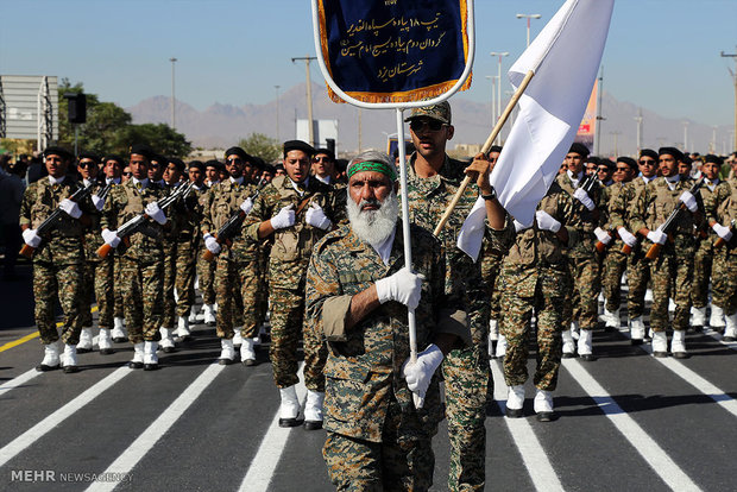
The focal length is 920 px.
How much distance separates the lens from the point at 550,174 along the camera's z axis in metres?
5.45

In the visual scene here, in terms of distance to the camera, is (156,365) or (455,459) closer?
(455,459)

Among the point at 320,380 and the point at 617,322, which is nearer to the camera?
the point at 320,380

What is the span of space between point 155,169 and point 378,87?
328 inches

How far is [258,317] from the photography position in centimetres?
1067

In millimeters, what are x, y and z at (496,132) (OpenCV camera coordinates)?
(627, -557, 4523)

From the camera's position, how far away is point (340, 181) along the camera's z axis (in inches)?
531

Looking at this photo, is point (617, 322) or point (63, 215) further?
point (617, 322)

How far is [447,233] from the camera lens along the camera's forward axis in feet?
18.2

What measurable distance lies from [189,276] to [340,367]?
31.1ft

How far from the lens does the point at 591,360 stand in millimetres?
11320

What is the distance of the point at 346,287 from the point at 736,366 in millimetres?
8034

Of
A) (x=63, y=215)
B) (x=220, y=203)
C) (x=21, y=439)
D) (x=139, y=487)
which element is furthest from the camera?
(x=220, y=203)

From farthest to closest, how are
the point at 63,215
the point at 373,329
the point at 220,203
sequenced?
1. the point at 220,203
2. the point at 63,215
3. the point at 373,329

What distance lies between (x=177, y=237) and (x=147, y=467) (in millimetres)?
6780

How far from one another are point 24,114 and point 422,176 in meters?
35.3

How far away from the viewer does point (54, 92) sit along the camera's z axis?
32.9m

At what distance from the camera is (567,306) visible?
11008 millimetres

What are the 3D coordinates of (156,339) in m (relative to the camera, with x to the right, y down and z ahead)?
(-2.49, 1.10, 10.83)

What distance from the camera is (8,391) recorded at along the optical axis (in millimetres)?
9547

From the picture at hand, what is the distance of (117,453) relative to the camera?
23.8 feet

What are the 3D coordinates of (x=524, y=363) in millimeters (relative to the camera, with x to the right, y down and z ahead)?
(1393, 1044, 8211)

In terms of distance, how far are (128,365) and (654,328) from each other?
644 cm
